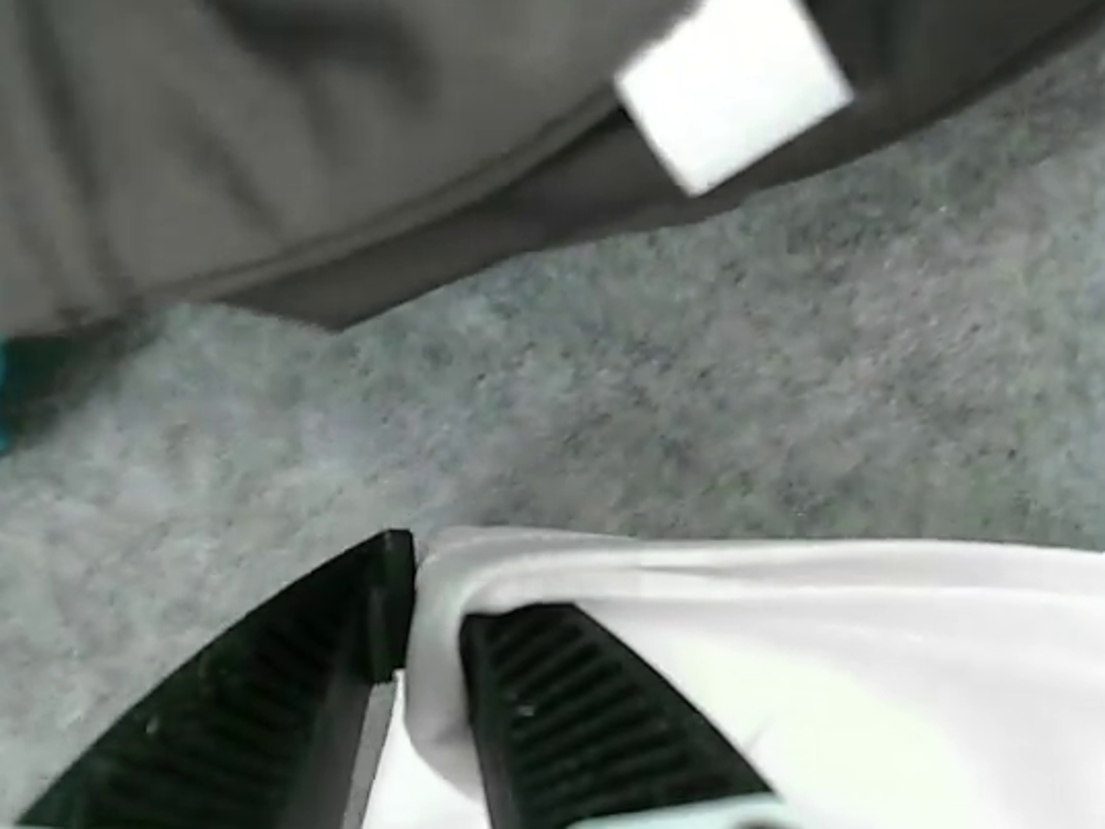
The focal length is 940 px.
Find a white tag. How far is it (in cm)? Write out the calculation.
Position in the image: (732, 67)
Edge pixels: (689, 13), (774, 147)
Apparent size = √((774 - 689)² + (147 - 13)²) = 159 px
Actual size ≈ 1.3 cm
Depth = focal length × actual size / apparent size = 940 × 1.3 / 159 = 7.7 cm
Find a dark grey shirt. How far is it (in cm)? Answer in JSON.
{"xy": [229, 87], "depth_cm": 8.6}
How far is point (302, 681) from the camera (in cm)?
10.0
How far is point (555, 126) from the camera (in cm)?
8.0
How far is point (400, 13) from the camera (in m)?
0.08
